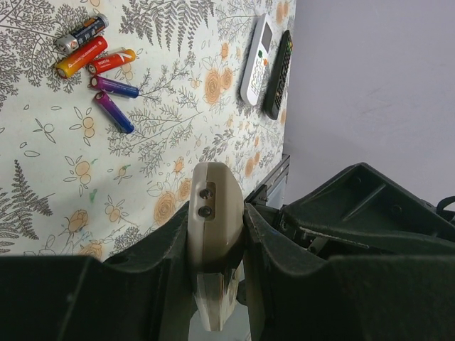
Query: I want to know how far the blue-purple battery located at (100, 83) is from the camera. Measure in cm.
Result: 21.0 cm.
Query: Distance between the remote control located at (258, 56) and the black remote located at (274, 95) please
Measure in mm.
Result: 118 mm.
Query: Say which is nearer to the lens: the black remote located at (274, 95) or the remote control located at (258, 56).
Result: The remote control.
